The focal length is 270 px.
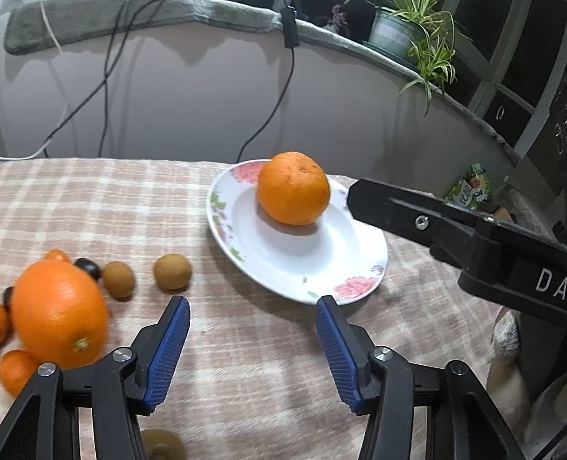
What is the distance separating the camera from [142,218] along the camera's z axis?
223 millimetres

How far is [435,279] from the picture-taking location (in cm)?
30.4

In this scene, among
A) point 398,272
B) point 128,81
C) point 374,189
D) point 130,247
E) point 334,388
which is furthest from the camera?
point 128,81

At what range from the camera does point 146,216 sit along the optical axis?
0.226 m

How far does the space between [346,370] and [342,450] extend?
0.127 meters

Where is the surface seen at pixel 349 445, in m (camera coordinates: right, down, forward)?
(0.051, 0.150, 0.144)

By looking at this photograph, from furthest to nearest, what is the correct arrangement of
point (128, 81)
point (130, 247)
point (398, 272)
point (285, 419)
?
1. point (128, 81)
2. point (398, 272)
3. point (130, 247)
4. point (285, 419)

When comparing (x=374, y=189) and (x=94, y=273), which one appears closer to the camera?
(x=374, y=189)

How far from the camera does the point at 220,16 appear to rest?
0.286 metres

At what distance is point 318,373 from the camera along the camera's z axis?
18.1 centimetres

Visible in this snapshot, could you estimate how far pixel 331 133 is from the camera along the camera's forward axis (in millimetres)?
516

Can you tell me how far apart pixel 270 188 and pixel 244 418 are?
184 mm

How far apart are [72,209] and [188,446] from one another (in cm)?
22.0

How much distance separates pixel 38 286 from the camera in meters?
0.097

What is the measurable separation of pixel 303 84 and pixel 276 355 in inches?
16.36

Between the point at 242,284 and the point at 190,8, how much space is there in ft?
1.169

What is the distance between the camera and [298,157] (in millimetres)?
253

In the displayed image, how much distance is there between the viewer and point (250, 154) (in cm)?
49.7

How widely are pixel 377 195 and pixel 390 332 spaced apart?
17.5 centimetres

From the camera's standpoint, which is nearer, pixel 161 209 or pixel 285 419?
pixel 285 419

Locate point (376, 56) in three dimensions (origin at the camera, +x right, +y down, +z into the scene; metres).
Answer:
(0.178, -0.310, 0.402)

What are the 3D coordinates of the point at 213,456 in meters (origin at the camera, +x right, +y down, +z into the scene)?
(-0.036, 0.135, 0.116)

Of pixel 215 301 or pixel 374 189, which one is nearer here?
pixel 374 189
